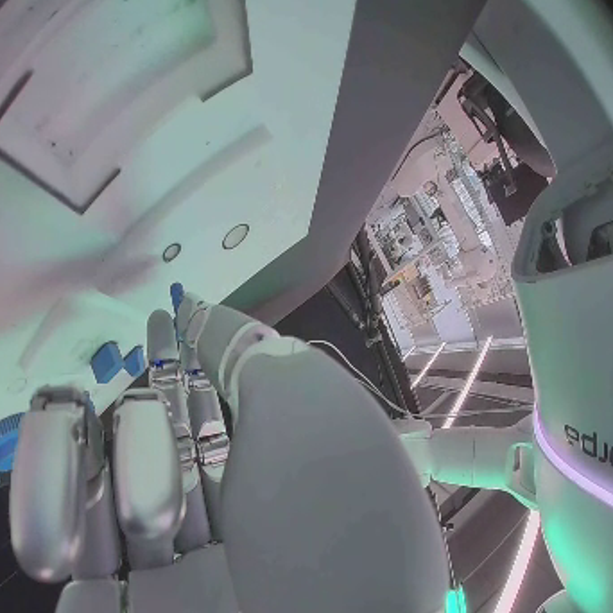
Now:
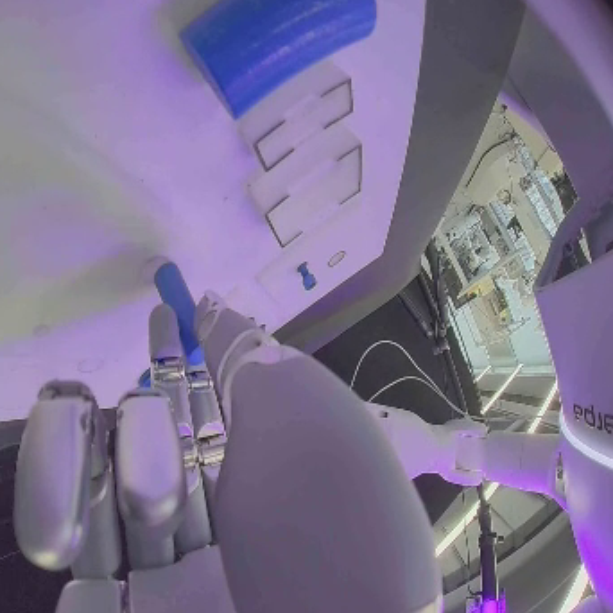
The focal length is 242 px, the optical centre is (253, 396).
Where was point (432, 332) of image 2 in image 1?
[364, 324]
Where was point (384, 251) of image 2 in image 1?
[309, 233]
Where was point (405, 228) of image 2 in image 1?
[340, 199]
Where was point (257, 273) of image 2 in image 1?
[88, 275]
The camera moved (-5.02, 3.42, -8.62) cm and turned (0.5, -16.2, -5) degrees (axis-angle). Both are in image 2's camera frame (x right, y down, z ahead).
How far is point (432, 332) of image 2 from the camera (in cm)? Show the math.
In image 1: (364, 324)
Lens distortion: too large to triangulate
Depth by eye ≈ 63.2 cm
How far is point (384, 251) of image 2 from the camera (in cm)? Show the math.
In image 1: (309, 233)
Lens distortion: too large to triangulate
Depth by eye ≈ 29.8 cm
